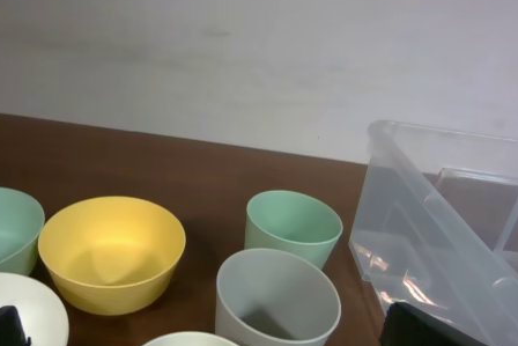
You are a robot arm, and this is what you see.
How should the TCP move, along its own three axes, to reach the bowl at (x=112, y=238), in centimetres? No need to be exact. left 9, down 13, forward 24
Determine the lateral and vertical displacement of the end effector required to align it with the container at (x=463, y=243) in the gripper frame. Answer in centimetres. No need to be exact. right 14, down 5
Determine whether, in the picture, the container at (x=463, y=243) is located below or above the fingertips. Above
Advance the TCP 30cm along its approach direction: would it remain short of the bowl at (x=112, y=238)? No
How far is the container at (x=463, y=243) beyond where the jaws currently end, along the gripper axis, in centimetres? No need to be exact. 11
